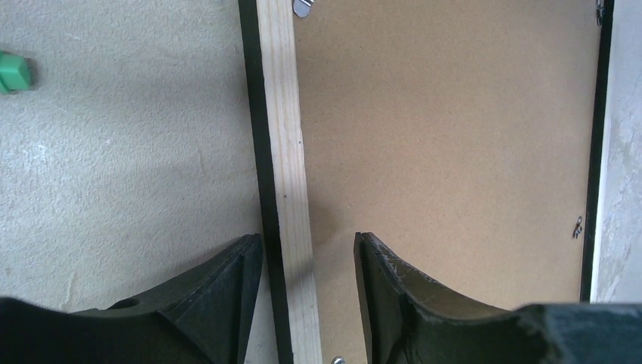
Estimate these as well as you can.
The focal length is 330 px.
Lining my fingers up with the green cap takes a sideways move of 87 mm to the left.
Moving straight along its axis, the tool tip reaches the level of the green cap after 9 mm.
